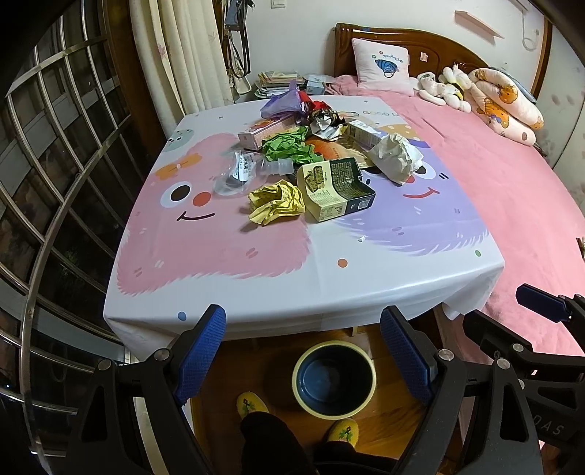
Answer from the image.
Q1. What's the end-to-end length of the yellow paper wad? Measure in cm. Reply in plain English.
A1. I'd put the yellow paper wad at 7.9 centimetres.

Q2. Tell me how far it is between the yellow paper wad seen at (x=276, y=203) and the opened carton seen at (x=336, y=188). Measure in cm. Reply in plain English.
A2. ~9.2 centimetres

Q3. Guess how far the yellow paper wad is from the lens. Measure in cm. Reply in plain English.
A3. 29.0 centimetres or so.

